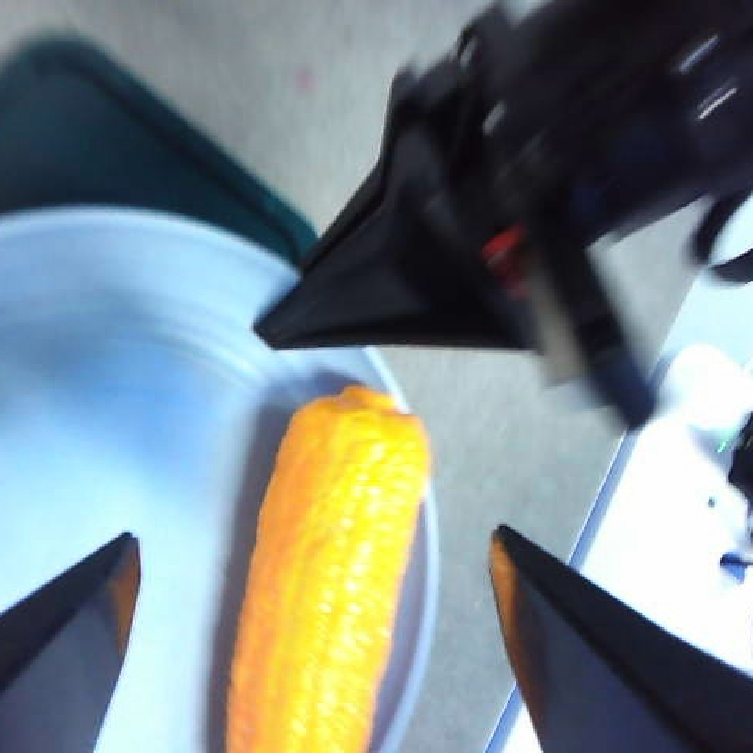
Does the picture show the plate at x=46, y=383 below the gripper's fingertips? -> no
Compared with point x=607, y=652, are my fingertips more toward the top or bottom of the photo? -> top
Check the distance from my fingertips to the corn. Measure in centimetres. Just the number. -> 10.1
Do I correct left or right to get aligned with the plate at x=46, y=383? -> left
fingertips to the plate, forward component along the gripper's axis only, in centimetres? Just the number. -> 13.1
